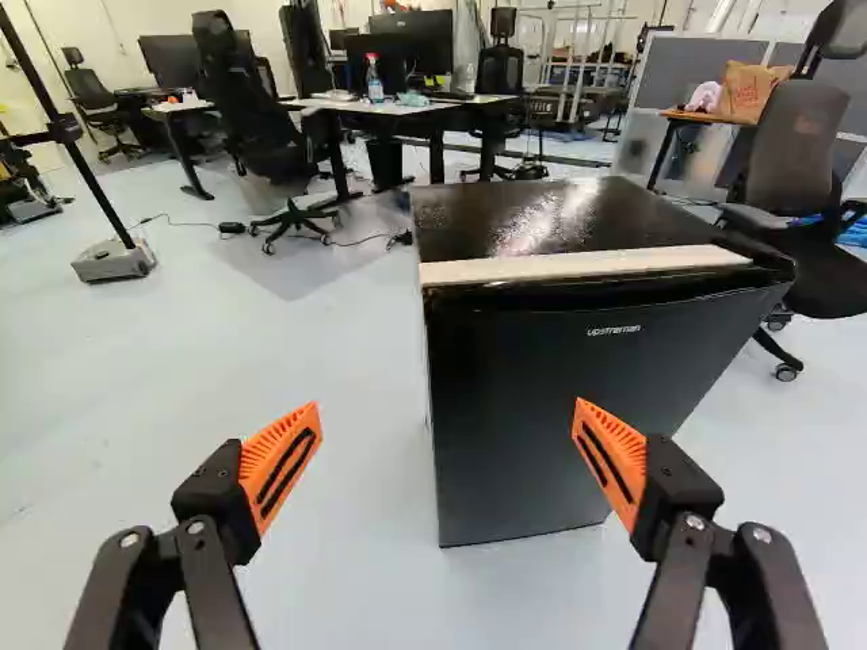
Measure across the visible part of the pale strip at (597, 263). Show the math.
True span: about 41.5 cm
Opposite edges: (421, 274), (741, 255)
Span in the image = sqrt((741 - 421)^2 + (274 - 255)^2) = 321 px
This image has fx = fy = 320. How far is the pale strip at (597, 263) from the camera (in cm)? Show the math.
Depth = focal length * true span / span in the image = 320 * 41.5 / 321 = 41.4 cm
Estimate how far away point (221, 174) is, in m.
3.816
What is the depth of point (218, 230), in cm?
249.0
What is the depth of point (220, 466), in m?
0.120
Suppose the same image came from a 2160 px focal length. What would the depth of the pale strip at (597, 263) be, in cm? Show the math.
Depth = focal length * true span / span in the image = 2160 * 41.5 / 321 = 279.3 cm
